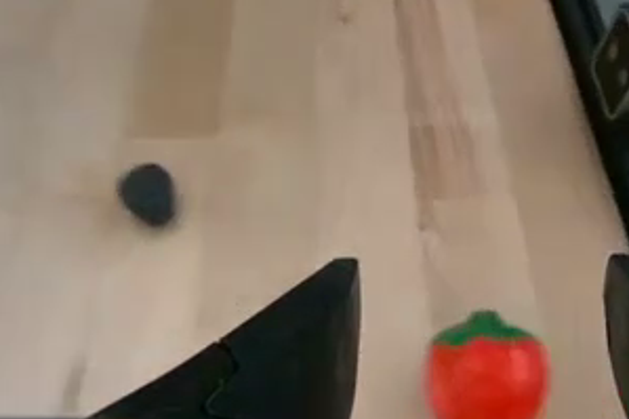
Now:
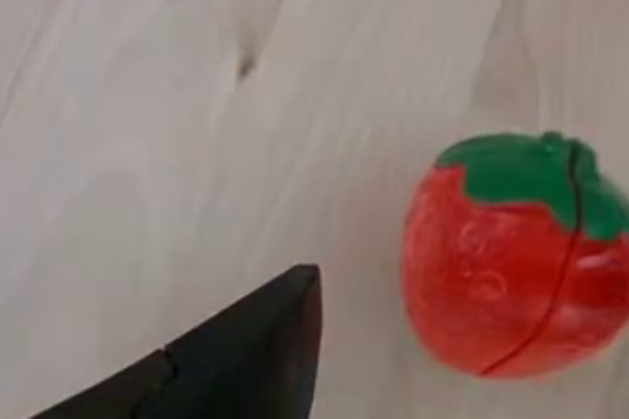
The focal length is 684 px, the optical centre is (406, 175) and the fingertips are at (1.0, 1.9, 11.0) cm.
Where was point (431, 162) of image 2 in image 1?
[422, 354]
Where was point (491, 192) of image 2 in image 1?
[460, 344]
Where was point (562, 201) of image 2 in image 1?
[494, 333]
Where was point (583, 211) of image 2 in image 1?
[502, 332]
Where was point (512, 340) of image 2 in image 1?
[499, 408]
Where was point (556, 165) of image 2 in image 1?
[484, 321]
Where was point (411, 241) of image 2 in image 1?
[432, 390]
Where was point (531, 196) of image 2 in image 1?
[478, 335]
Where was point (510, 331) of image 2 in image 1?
[496, 404]
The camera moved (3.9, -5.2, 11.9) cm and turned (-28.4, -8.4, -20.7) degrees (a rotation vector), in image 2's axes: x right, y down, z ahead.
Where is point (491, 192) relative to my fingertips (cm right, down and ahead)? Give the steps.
Match in image 1: (460, 344)
Lens distortion: small
Without the rotation = (460, 344) rotated by (28.4, 8.4, 20.7) degrees = (560, 32)
Shift in y = 32 - 192 = -160 px
Pixels from centre = 32 - 175 = -143 px
Depth = (focal length · move down - pixels from centre · move ahead) / shift = (684 · (-5.2) - (-143) · 11.9) / (-160) = (-3556.8 - (-1701.7)) / (-160) = -1855.1 / (-160) = 11.6 cm
Right of the camera = (x - centre x) · depth / focal length = (491 - 406) · 11.6 / 684 = 1.4 cm
Down from the camera = (y - centre y) · depth / focal length = (192 - 175) · 11.6 / 684 = 0.3 cm
From the fingertips = (right, down, depth) - fingertips = (1.4, 0.3, 11.6) - (1.0, 1.9, 11.0) = (0.4, -1.6, 0.6) cm
Between the fingers? maybe
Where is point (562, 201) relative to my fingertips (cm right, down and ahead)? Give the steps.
Match in image 1: (494, 333)
Lens distortion: small
Without the rotation = (494, 333) rotated by (28.4, 8.4, 20.7) degrees = (597, 34)
Shift in y = 34 - 201 = -167 px
Pixels from centre = 34 - 175 = -141 px
Depth = (focal length · move down - pixels from centre · move ahead) / shift = (684 · (-5.2) - (-141) · 11.9) / (-167) = (-3556.8 - (-1677.9)) / (-167) = -1878.9 / (-167) = 11.3 cm
Right of the camera = (x - centre x) · depth / focal length = (562 - 406) · 11.3 / 684 = 2.6 cm
Down from the camera = (y - centre y) · depth / focal length = (201 - 175) · 11.3 / 684 = 0.4 cm
From the fingertips = (right, down, depth) - fingertips = (2.6, 0.4, 11.3) - (1.0, 1.9, 11.0) = (1.6, -1.5, 0.3) cm
Between the fingers? maybe
